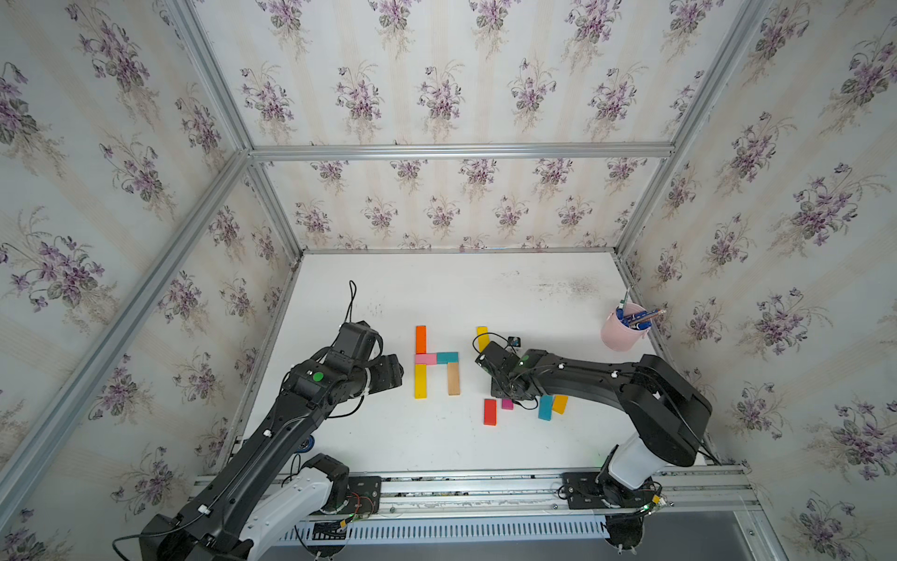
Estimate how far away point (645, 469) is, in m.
0.566
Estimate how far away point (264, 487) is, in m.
0.441
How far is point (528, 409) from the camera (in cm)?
75.8
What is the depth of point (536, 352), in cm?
66.5
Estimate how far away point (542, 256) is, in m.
1.255
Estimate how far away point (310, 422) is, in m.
0.486
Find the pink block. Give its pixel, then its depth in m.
(420, 357), 0.961 m
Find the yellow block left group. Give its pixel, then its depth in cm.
(421, 370), 93.3 cm
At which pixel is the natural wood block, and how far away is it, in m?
(454, 372), 0.925 m
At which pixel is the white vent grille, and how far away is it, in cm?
(293, 531), 70.3 cm
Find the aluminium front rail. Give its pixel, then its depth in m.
(689, 490), 0.772 m
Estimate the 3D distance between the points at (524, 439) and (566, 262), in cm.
63.8
